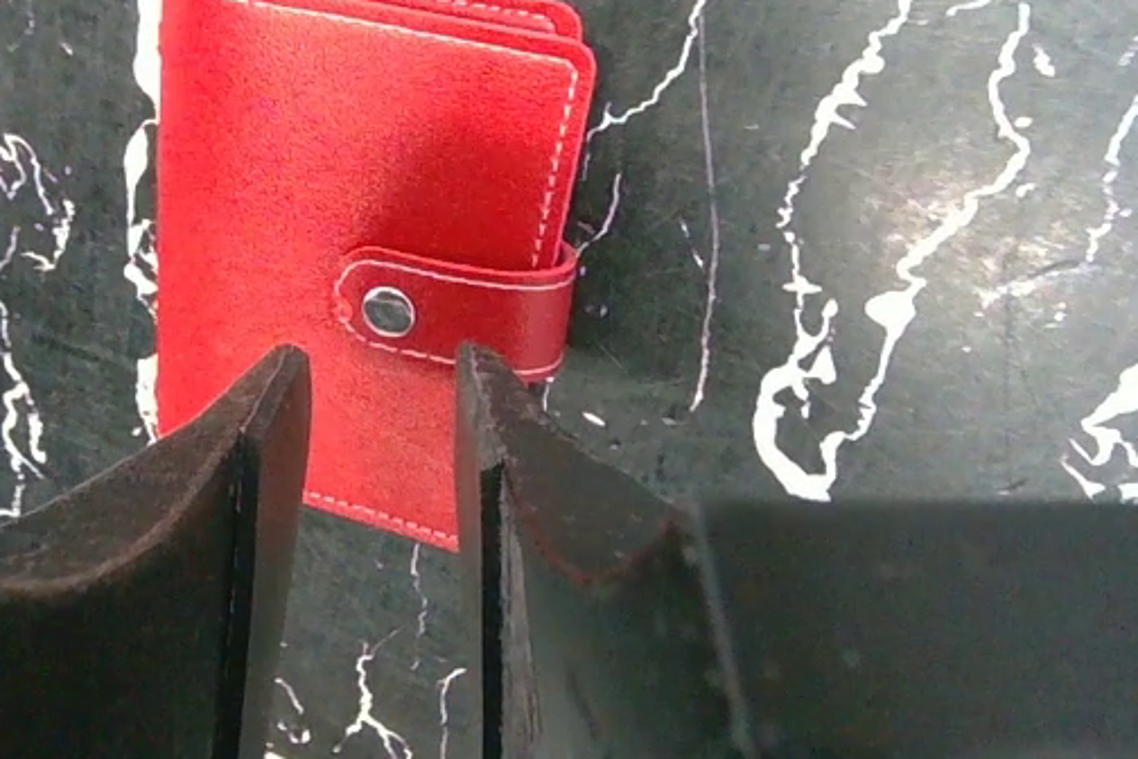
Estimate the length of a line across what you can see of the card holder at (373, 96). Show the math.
True size ≈ 7.8 cm
Edges: (156, 230), (574, 269)
Apparent size = √((574 - 156)² + (269 - 230)²) = 420 px
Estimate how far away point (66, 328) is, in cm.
22.5
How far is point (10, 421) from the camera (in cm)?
24.2
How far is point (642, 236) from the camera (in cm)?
17.5
